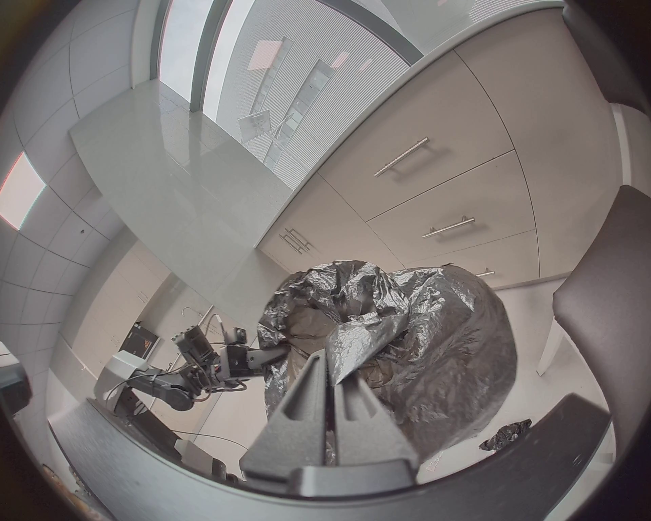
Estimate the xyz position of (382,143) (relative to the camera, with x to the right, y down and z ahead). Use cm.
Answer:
(12.8, -26.4, 33.6)

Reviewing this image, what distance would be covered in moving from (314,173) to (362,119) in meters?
0.217

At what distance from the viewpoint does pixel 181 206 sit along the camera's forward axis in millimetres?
820

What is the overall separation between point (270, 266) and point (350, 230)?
2.303 feet

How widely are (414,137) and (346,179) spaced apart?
21.2cm

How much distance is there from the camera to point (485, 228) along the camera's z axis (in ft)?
1.164

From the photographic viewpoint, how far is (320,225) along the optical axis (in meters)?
0.666

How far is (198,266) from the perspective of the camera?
33.39 inches

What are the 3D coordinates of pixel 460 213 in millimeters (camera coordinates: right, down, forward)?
(343, -120, 367)

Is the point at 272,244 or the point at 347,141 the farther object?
the point at 272,244

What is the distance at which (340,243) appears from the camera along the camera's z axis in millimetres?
702

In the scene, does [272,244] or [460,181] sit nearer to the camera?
[460,181]

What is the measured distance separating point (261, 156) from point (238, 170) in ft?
0.696

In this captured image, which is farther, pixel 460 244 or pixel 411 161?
pixel 460 244

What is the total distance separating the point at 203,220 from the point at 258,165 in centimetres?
61.4

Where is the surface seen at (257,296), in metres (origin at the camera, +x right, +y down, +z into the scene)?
(-0.426, 0.220, 1.039)

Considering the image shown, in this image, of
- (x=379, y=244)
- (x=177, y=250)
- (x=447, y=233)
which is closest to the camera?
(x=447, y=233)

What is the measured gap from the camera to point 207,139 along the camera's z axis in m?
0.957

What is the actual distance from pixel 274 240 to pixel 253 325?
1.766 ft

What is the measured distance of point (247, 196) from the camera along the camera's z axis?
1.102 meters

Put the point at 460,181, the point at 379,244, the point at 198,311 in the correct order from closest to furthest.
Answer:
the point at 460,181, the point at 379,244, the point at 198,311

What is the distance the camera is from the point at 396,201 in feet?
1.437

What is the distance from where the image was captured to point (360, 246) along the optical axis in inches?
25.93
